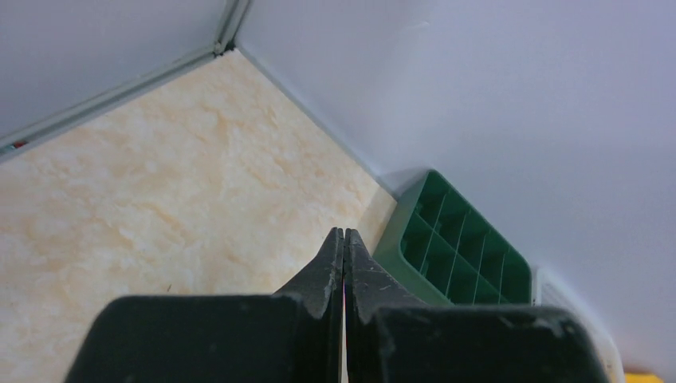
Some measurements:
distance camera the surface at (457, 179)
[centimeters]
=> 64.7 centimeters
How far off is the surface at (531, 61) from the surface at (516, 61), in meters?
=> 0.020 meters
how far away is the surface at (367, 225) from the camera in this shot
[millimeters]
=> 607 millimeters
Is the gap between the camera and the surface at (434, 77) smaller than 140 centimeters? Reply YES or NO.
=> YES
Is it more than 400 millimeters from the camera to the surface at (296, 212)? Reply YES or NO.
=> YES
